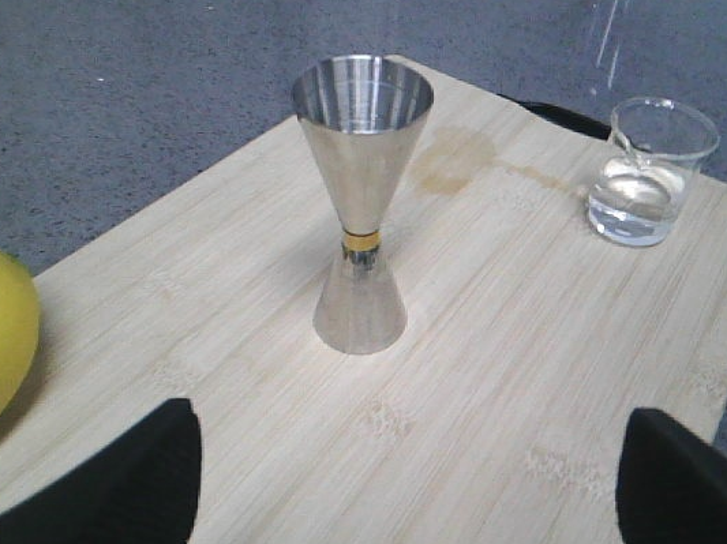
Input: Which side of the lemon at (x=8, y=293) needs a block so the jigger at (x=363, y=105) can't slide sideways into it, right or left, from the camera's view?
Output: right
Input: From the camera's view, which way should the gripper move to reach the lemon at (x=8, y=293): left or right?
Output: left
